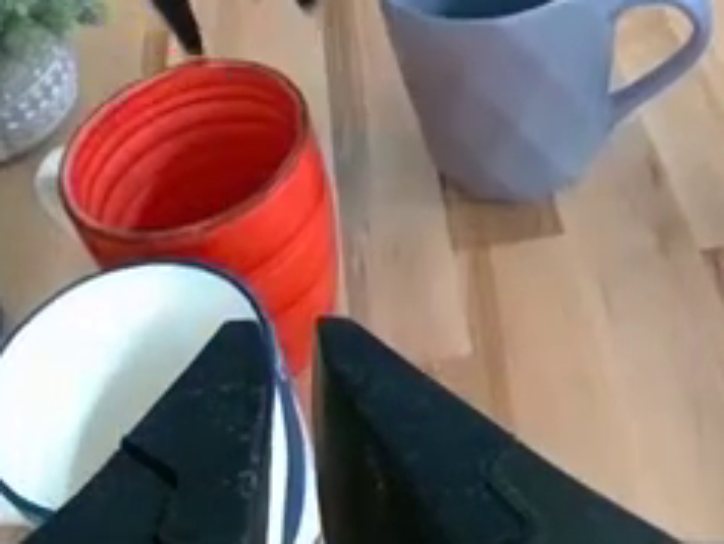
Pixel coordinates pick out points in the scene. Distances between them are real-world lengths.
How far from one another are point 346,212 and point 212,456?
0.368 metres

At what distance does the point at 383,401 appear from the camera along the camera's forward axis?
0.085 metres

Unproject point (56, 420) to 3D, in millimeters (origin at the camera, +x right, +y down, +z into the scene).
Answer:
(-86, 42, 274)

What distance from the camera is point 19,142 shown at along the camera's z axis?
48.8 centimetres

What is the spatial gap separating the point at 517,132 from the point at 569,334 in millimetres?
77

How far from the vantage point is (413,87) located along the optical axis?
394 mm

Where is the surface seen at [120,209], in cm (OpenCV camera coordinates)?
(-8.8, -2.3, 35.2)

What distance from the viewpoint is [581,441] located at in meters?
0.349

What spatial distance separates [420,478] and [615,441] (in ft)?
0.947

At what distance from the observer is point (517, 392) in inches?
14.38

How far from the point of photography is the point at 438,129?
40.4 centimetres

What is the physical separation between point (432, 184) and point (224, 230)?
0.505 feet

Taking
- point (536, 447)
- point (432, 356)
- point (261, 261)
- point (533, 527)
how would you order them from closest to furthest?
point (533, 527) < point (261, 261) < point (536, 447) < point (432, 356)

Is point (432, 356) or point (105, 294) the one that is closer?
point (105, 294)

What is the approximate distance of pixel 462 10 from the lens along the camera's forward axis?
42.5 cm

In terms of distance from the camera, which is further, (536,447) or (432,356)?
(432,356)

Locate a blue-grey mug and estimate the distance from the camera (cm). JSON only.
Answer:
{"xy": [530, 38], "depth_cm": 35.1}

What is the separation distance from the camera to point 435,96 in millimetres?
385
